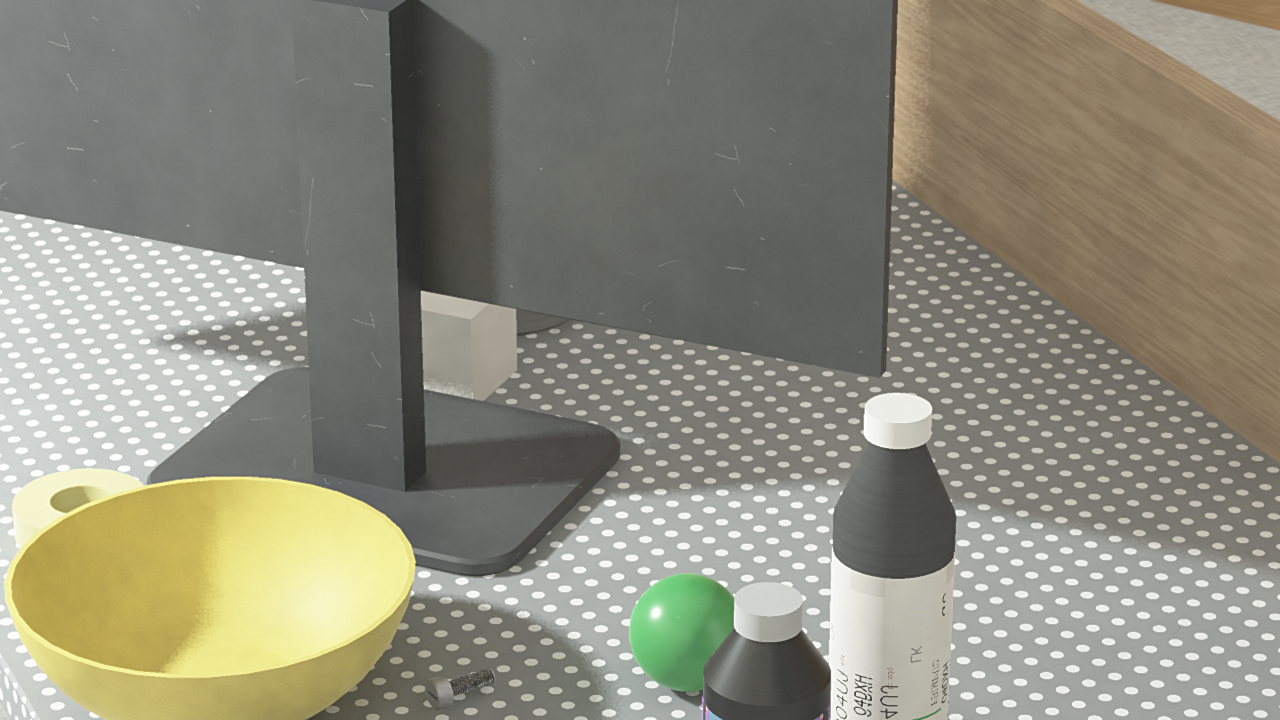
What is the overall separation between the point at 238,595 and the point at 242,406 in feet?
0.735

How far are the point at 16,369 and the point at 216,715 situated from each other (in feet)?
1.564

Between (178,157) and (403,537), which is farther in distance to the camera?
(178,157)

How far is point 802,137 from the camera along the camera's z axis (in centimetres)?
171.7

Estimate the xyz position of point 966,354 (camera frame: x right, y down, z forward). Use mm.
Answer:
(189, -3, 2045)

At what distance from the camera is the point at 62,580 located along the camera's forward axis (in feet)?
5.652

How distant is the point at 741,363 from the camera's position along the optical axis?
2035mm

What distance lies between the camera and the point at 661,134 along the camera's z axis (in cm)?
174.9

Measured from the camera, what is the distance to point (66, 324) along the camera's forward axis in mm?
2083

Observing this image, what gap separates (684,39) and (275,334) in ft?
1.455

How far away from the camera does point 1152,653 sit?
1741 mm

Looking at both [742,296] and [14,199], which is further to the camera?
[14,199]

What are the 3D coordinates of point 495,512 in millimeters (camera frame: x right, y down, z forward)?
(-76, 80, 1852)

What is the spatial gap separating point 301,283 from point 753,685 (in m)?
0.676

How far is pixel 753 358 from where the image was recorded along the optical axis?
2.041m

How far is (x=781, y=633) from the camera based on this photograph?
1536 mm
